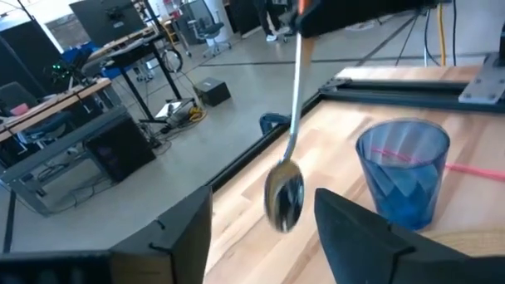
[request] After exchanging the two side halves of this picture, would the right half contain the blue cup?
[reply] no
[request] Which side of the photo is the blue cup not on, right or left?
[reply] left
